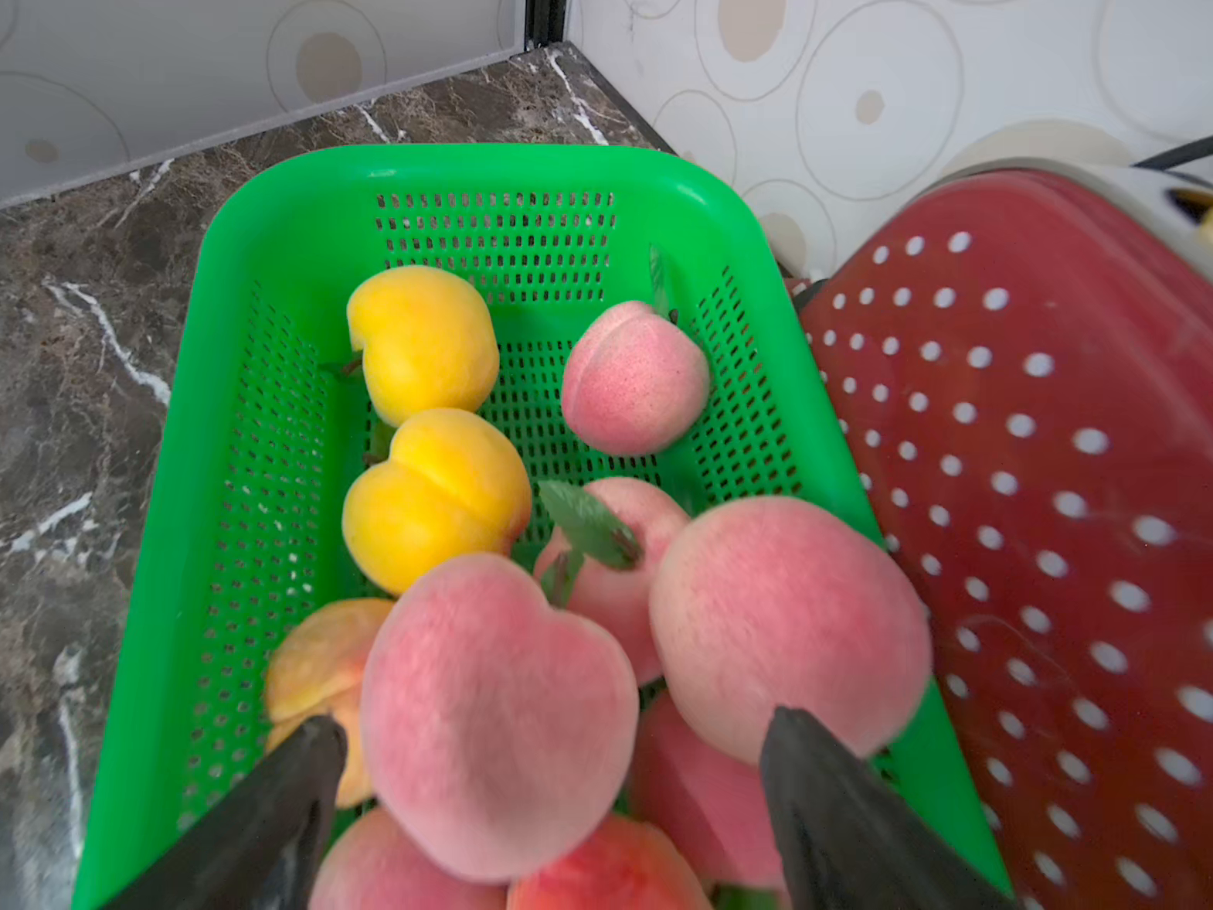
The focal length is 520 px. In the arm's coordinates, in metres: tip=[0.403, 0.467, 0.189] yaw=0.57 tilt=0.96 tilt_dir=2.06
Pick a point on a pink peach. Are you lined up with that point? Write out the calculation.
Pink peach: pixel (500, 705)
Spot straight below the gripper: (541, 739)
Error right in the picture ≈ -0.010 m
Error up in the picture ≈ 0.006 m
Picture right, in the arm's axes = (cos(yaw), sin(yaw)) = (cos(0.57), sin(0.57)) = (0.842, 0.540)
Picture up, in the arm's axes = (-sin(yaw), cos(yaw)) = (-0.540, 0.842)
Move = error right × picture right + error up × picture up = -0.010 × (0.842, 0.540) + 0.006 × (-0.540, 0.842) = (-0.012, 0.000) m
Goal = tip + move = (0.403, 0.467) + (-0.012, 0.000) = (0.391, 0.467) m
Length of the move = √((-0.012)² + 0.000²) = 0.012 m
Lined up (within 0.02 m)? 0.012 < 0.02, so yes
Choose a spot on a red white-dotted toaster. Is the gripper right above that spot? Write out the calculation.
Red white-dotted toaster: pixel (1063, 503)
Spot straight below the gripper: (541, 739)
Error right in the picture ≈ 0.144 m
Error up in the picture ≈ 0.055 m
Picture right, in the arm's axes = (cos(yaw), sin(yaw)) = (cos(0.57), sin(0.57)) = (0.842, 0.540)
Picture up, in the arm's axes = (-sin(yaw), cos(yaw)) = (-0.540, 0.842)
Move = error right × picture right + error up × picture up = 0.144 × (0.842, 0.540) + 0.055 × (-0.540, 0.842) = (0.092, 0.124) m
Goal = tip + move = (0.403, 0.467) + (0.092, 0.124) = (0.495, 0.591) m
Length of the move = √(0.092² + 0.124²) = 0.154 m
Lined up (within 0.02 m)? 0.154 ≥ 0.02, so no
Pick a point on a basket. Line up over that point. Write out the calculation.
Basket: pixel (460, 162)
Spot straight below the gripper: (541, 739)
Error right in the picture ≈ -0.045 m
Error up in the picture ≈ 0.244 m
Picture right, in the arm's axes = (cos(yaw), sin(yaw)) = (cos(0.57), sin(0.57)) = (0.842, 0.540)
Picture up, in the arm's axes = (-sin(yaw), cos(yaw)) = (-0.540, 0.842)
Move = error right × picture right + error up × picture up = -0.045 × (0.842, 0.540) + 0.244 × (-0.540, 0.842) = (-0.170, 0.181) m
Goal = tip + move = (0.403, 0.467) + (-0.170, 0.181) = (0.233, 0.648) m
Length of the move = √((-0.170)² + 0.181²) = 0.248 m
Lined up before moving (within 0.02 m)? 0.248 ≥ 0.02, so no
